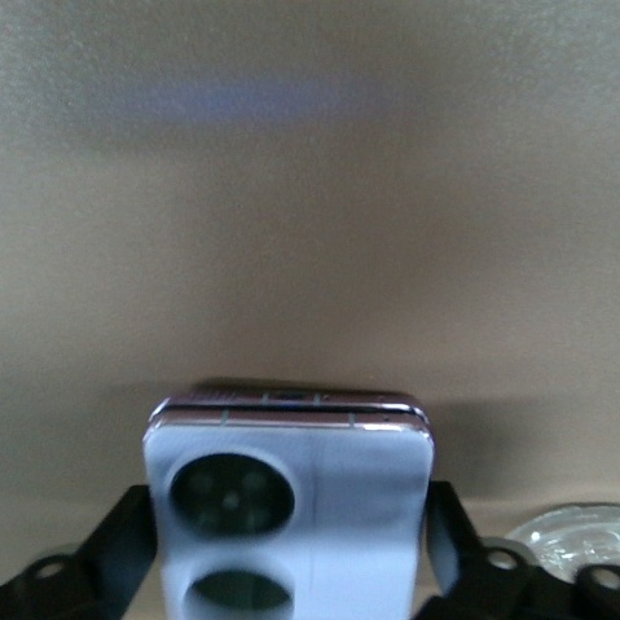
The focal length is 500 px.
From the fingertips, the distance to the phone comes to 1.5 inches.
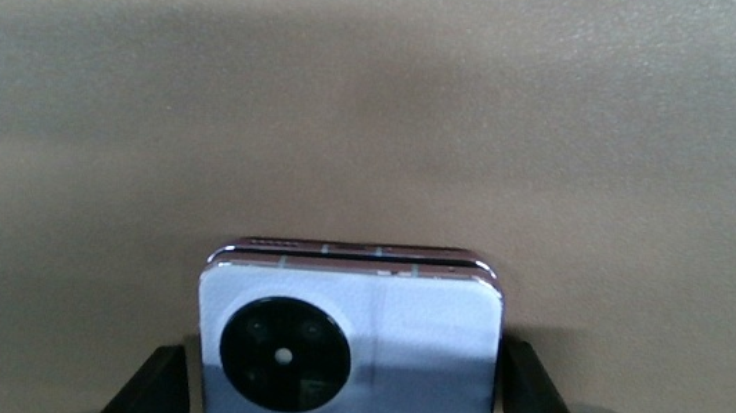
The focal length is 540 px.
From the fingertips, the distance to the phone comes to 1.5 inches.
